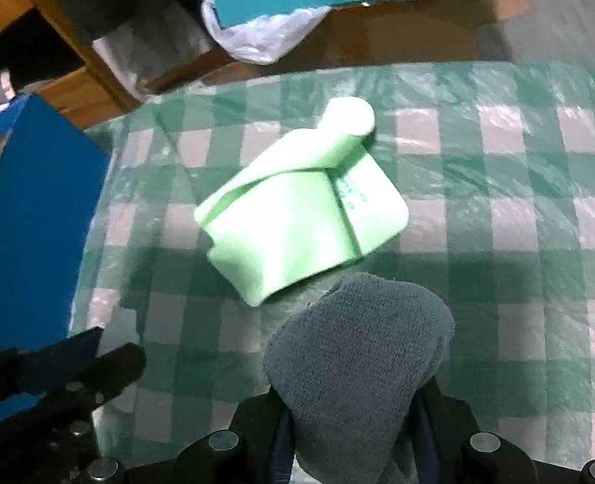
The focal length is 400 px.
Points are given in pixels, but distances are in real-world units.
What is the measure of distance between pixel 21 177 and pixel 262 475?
289mm

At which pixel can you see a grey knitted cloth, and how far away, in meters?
(358, 358), 0.095 meters

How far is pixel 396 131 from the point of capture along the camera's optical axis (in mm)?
270

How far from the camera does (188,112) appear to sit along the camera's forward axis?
1.066 ft

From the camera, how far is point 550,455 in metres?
0.17

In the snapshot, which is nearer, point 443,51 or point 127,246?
point 127,246

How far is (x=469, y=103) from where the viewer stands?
253 mm

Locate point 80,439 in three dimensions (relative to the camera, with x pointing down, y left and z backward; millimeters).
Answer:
(60, 72, -104)

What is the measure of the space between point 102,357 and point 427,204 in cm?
20.7

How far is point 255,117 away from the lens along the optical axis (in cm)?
30.6

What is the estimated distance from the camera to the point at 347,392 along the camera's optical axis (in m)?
0.09

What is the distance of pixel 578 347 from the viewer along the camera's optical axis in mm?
189

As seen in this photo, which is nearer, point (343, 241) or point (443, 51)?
point (343, 241)

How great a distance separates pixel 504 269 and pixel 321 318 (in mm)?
170

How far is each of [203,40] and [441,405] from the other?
88.5 centimetres

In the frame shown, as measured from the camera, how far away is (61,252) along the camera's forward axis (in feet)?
0.97

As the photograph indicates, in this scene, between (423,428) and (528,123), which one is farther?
(528,123)

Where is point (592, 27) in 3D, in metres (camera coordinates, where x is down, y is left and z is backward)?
(-0.531, -0.670, -0.667)
